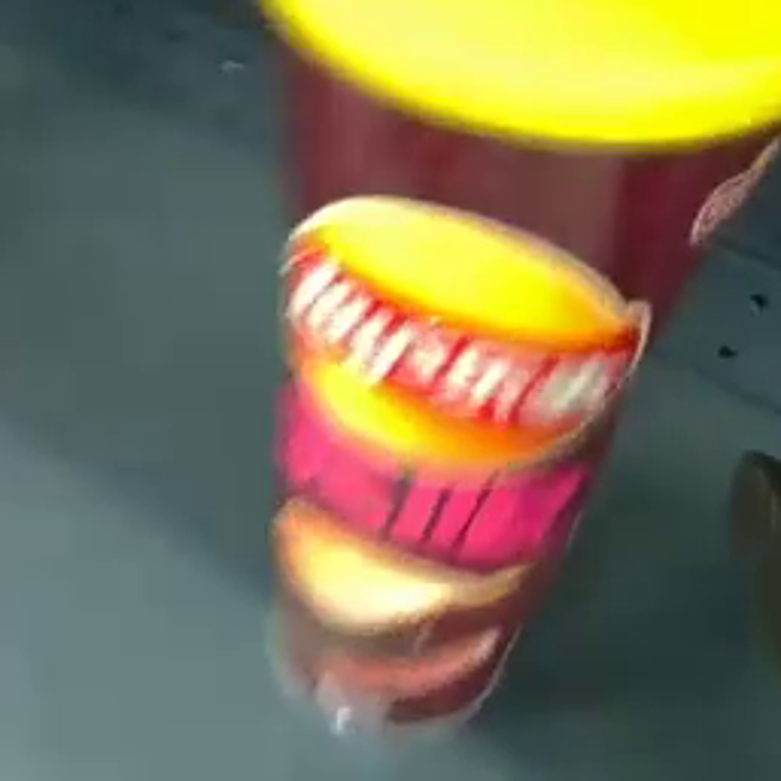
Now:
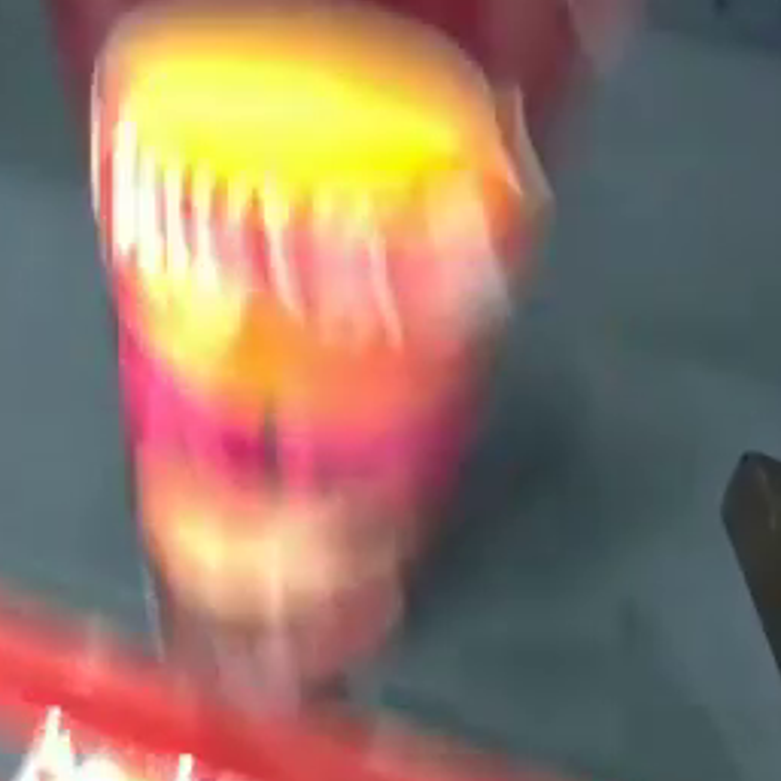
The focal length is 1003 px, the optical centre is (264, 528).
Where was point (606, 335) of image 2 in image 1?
[521, 773]
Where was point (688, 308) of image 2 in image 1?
[632, 763]
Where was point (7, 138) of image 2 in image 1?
out of view
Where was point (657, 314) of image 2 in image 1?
[592, 762]
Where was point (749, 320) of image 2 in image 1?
out of view
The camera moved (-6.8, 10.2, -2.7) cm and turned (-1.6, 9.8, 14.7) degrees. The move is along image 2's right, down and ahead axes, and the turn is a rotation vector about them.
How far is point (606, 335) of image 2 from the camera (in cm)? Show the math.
In image 1: (521, 773)
Lens distortion: small
With the camera's turn undone = (521, 773) rotated by (1.6, -9.8, -14.7) degrees = (393, 687)
Disparity in y = 687 - 335 = 352 px
Pixels from centre = 687 - 528 = 159 px
Depth = (focal length * move down - pixels from centre * move ahead) / disparity = (1003 * 10.2 - 159 * (-2.7)) / 352 = (10230.6 - (-429.3)) / 352 = 10659.9 / 352 = 30.3 cm
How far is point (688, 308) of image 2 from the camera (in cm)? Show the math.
In image 1: (632, 763)
Lens distortion: small
With the camera's turn undone = (632, 763) rotated by (1.6, -9.8, -14.7) degrees = (488, 649)
Disparity in y = 649 - 308 = 341 px
Pixels from centre = 649 - 528 = 121 px
Depth = (focal length * move down - pixels from centre * move ahead) / disparity = (1003 * 10.2 - 121 * (-2.7)) / 341 = (10230.6 - (-326.7)) / 341 = 10557.3 / 341 = 31.0 cm
